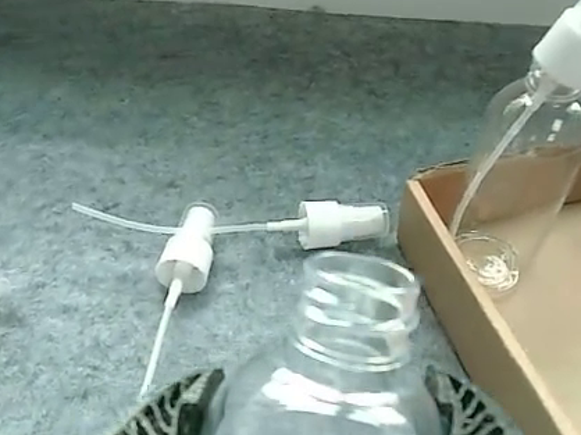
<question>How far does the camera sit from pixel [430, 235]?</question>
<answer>about 268 mm</answer>
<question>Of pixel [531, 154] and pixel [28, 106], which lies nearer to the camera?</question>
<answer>pixel [531, 154]</answer>
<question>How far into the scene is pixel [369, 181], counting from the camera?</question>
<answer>about 344 mm</answer>
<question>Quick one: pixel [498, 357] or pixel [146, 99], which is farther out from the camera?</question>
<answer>pixel [146, 99]</answer>
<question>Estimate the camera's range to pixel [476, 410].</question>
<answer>about 107 mm</answer>
